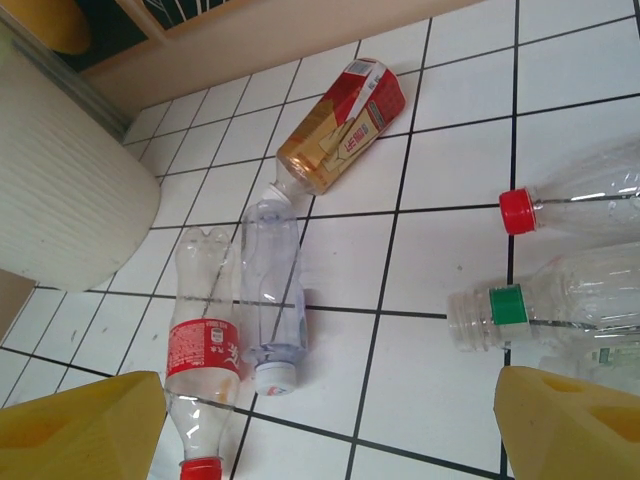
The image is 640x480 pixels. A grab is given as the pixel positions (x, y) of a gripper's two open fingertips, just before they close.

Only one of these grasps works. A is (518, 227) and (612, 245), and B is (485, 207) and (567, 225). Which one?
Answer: B

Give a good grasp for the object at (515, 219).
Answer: [[484, 196], [577, 245]]

